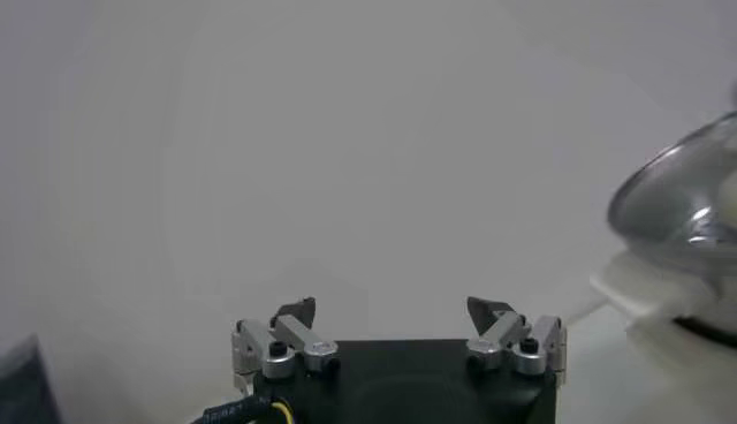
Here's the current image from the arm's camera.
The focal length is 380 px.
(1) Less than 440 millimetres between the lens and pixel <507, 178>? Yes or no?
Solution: no
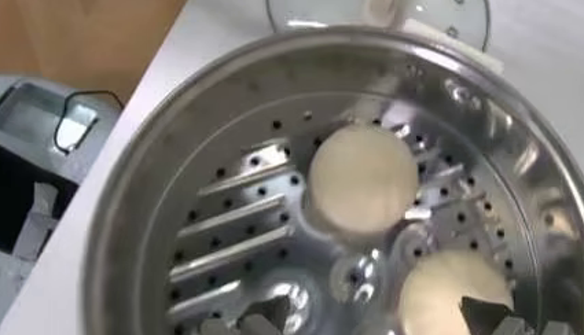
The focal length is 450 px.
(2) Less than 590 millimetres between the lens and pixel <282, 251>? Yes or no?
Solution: yes
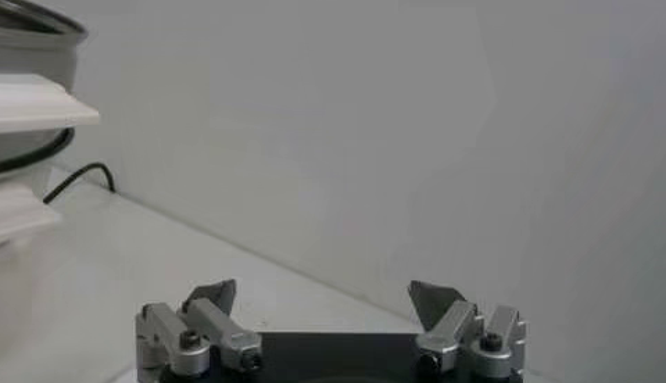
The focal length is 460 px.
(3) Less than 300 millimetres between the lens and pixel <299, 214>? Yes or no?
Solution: no
